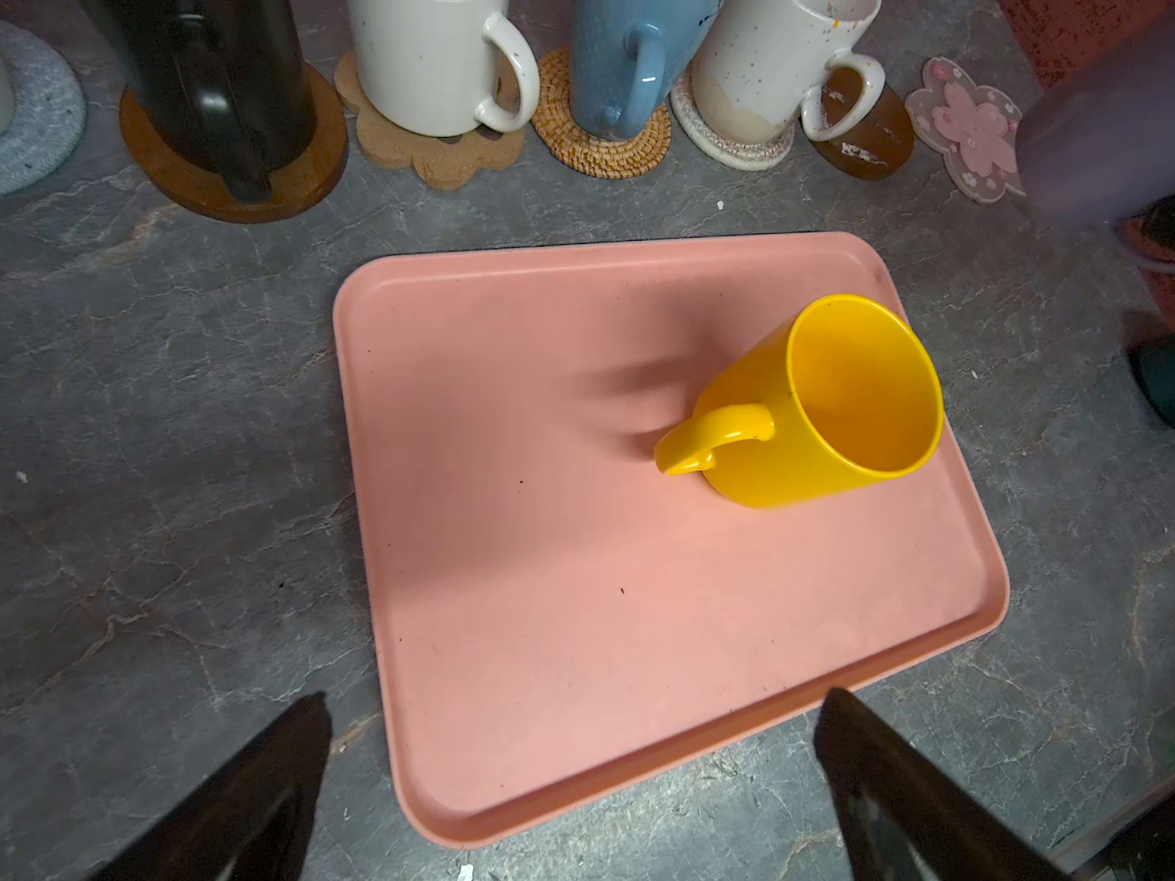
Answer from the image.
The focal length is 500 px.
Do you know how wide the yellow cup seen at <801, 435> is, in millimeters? 72 millimetres
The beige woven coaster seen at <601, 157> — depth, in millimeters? 340 millimetres
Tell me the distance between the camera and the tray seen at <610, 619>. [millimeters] 261 millimetres
